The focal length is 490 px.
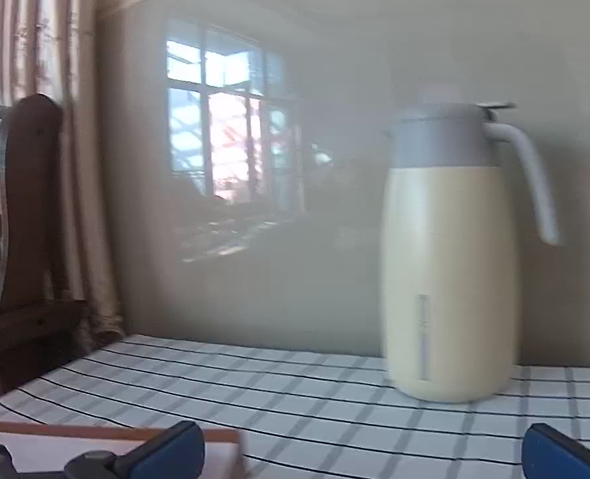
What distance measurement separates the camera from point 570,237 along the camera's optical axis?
0.487 m

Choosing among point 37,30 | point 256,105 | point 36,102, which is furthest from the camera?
point 37,30

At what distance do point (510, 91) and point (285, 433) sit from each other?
16.97 inches

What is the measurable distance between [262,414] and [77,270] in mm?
479

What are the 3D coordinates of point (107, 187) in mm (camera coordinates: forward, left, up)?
(801, 320, 95)

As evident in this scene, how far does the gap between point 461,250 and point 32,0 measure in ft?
2.841

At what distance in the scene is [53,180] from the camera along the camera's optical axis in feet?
2.467

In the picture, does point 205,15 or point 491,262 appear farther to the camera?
point 205,15

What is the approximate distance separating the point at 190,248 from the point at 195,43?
306 millimetres

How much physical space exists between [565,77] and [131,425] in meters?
0.586

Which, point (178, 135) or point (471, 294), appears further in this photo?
point (178, 135)

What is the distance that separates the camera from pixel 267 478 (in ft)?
1.111

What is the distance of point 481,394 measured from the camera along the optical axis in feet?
1.375

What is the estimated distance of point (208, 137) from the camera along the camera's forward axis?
0.695 metres

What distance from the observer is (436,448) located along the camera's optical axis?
0.352 m

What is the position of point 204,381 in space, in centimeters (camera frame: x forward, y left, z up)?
(54.3, 10.6, -15.8)

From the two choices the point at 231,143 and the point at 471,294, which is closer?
the point at 471,294

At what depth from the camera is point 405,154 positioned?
44.2 centimetres

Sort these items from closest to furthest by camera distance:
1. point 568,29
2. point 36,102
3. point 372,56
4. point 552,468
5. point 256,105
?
point 552,468 < point 568,29 < point 372,56 < point 256,105 < point 36,102

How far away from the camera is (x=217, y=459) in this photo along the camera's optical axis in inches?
12.57

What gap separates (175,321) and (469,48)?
22.53 inches

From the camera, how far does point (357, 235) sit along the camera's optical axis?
605 millimetres

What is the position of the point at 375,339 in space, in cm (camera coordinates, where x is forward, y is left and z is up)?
(60.6, -10.0, -12.4)
